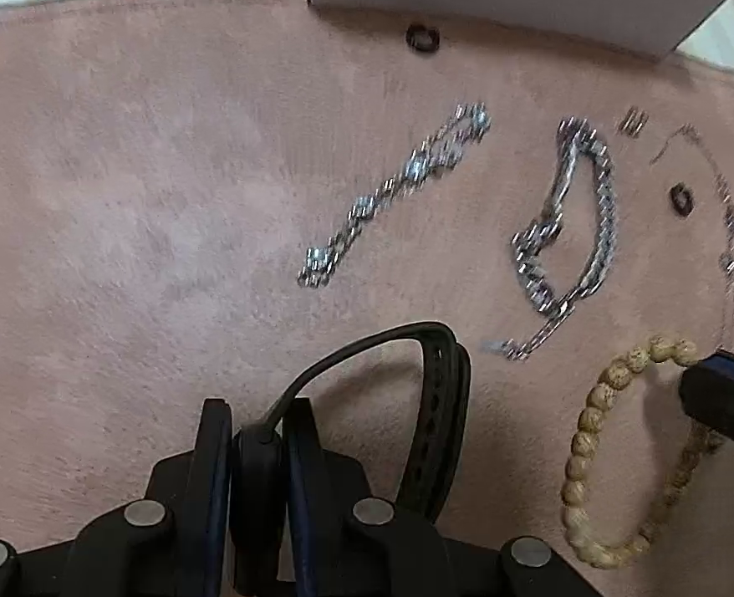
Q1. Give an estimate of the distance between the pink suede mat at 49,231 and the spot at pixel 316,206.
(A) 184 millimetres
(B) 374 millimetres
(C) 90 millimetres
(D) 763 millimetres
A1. (C)

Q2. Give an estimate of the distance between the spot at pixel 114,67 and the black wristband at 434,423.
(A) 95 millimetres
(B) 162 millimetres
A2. (B)

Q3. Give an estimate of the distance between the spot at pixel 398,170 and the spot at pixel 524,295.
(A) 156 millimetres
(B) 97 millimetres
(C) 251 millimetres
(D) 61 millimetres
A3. (D)

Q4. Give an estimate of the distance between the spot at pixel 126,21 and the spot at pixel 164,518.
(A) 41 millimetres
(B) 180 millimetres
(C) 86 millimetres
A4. (B)

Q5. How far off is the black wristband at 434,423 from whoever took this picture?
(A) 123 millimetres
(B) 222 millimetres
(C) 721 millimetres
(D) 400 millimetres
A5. (A)

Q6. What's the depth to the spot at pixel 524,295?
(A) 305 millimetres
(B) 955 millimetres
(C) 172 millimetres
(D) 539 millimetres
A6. (C)

